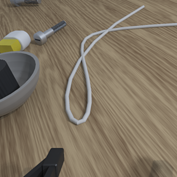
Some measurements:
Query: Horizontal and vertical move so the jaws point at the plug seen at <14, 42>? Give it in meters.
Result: 0.112 to the left, 0.052 up
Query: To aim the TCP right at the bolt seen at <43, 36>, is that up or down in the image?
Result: up
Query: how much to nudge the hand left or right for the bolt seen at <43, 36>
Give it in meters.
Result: 0.083 to the left
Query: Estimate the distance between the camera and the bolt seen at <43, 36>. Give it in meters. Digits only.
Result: 0.262
